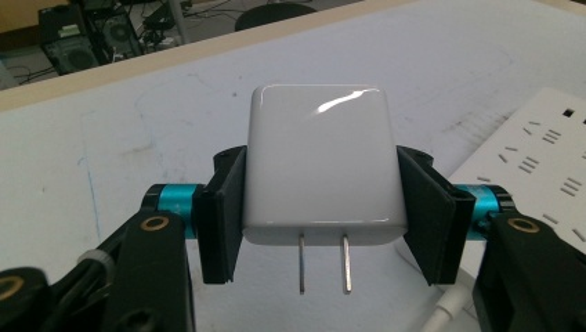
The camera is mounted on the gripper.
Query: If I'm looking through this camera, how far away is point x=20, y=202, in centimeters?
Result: 22.4
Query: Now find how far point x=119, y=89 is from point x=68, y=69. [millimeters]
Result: 1237
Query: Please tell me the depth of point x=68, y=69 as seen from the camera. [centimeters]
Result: 125.0
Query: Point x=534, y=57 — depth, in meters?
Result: 0.361
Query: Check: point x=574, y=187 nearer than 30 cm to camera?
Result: yes
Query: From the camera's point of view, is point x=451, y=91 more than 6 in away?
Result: yes
